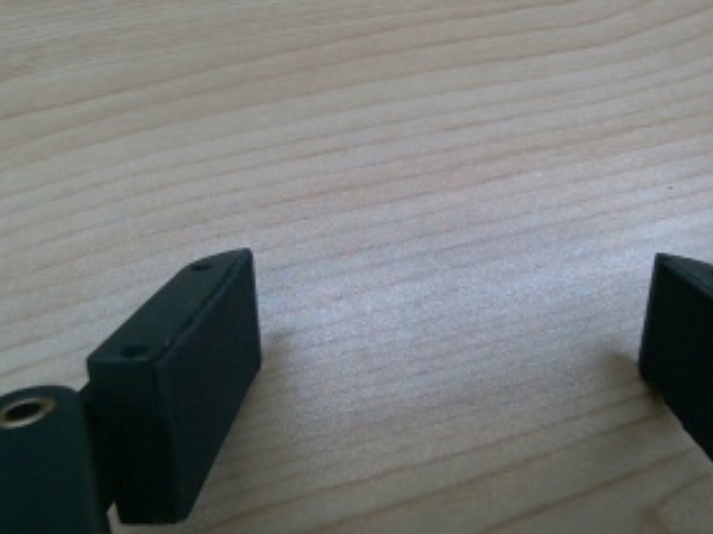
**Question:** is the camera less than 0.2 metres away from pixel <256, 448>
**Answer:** Yes

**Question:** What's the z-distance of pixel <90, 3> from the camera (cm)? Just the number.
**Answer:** 16.2

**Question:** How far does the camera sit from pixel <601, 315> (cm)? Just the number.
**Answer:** 10.9

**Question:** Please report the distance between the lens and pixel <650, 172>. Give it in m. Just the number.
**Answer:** 0.124

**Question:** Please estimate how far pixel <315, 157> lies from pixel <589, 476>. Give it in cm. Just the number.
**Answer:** 8.9

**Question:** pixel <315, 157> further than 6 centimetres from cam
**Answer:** Yes

